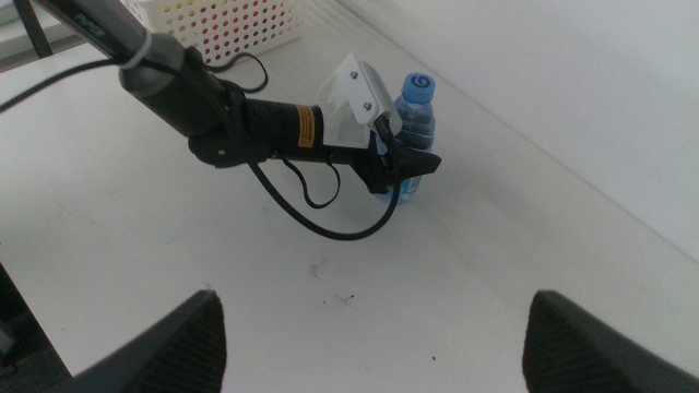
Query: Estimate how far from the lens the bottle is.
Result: 472 mm
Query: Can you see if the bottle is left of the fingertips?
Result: no
